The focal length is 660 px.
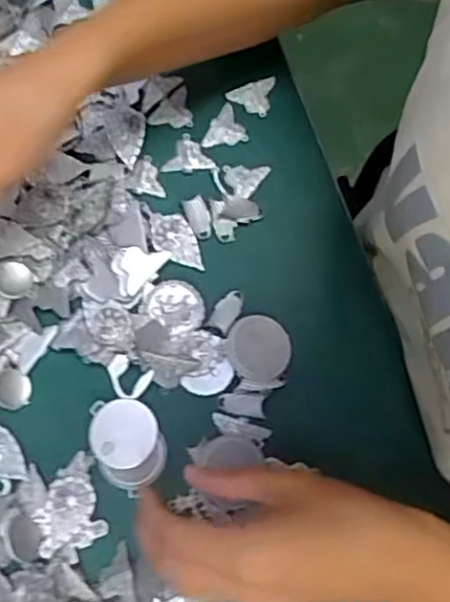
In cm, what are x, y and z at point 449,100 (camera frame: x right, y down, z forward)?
(8.8, -7.8, 25.5)

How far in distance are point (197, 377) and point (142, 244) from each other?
0.302 feet

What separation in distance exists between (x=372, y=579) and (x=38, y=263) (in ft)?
0.855

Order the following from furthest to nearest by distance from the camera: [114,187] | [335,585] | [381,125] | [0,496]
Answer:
1. [381,125]
2. [114,187]
3. [0,496]
4. [335,585]

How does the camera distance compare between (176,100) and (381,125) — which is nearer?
(176,100)

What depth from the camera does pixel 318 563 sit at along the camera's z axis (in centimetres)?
30.4

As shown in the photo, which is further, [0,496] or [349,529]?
[0,496]

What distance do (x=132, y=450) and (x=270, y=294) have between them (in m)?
0.129

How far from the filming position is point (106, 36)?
0.309 meters

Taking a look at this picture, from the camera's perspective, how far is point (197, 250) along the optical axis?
42.9cm

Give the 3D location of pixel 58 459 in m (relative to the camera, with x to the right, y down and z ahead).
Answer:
(-0.102, 0.097, 0.407)

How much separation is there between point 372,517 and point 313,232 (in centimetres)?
18.7

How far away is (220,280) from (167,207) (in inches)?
2.41

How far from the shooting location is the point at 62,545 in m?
0.389

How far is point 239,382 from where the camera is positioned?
1.347 feet

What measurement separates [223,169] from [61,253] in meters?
0.121

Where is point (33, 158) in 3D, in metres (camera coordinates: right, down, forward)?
(-0.093, -0.069, 0.313)

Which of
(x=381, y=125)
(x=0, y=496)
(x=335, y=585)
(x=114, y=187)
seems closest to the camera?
(x=335, y=585)

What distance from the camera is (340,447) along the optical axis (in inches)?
16.15

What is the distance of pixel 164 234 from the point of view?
1.410 feet

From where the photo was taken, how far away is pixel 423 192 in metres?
0.267

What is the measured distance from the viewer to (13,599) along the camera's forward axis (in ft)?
1.251
